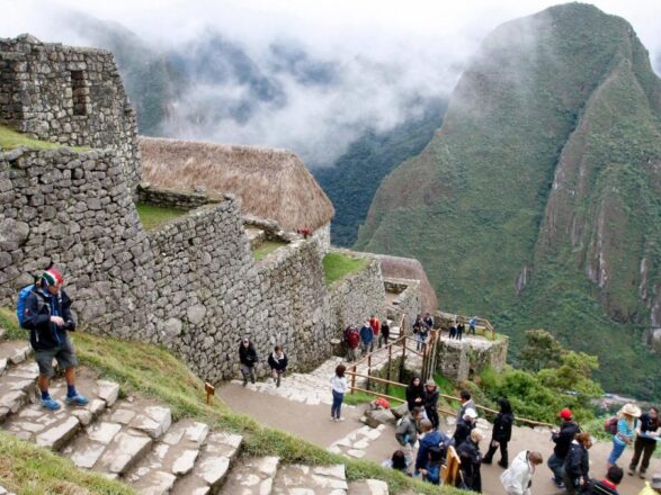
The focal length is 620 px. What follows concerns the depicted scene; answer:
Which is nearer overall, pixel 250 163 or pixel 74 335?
pixel 74 335

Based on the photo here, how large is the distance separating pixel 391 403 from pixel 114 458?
8.53 m

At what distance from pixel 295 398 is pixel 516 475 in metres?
4.70

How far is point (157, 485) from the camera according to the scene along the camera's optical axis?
4.83 m

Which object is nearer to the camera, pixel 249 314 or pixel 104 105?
pixel 104 105

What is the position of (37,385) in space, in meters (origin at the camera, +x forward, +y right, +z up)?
(5.45, -2.62, -1.23)

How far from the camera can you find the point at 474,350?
19.1 m

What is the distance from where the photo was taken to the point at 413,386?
9357 millimetres

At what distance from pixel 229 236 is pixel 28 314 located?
6.04m

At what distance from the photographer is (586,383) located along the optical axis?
899 inches

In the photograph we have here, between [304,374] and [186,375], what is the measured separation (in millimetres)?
5383

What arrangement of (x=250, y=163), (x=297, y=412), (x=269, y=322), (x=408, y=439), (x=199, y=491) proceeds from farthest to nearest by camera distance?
1. (x=250, y=163)
2. (x=269, y=322)
3. (x=297, y=412)
4. (x=408, y=439)
5. (x=199, y=491)

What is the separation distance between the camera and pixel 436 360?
17.8 meters

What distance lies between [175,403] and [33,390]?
130 cm

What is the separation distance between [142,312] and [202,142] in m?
12.9

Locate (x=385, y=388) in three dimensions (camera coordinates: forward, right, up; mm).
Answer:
(13671, 1211, -3113)

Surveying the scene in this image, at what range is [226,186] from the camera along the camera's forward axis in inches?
773

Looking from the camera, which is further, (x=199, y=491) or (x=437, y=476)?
(x=437, y=476)

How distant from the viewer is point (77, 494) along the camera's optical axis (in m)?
3.89

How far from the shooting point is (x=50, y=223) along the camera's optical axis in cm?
721

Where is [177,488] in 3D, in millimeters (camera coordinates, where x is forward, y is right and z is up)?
(4928, -1229, -1938)

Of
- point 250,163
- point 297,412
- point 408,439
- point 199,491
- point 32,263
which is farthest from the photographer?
point 250,163

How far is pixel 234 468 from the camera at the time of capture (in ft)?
17.9
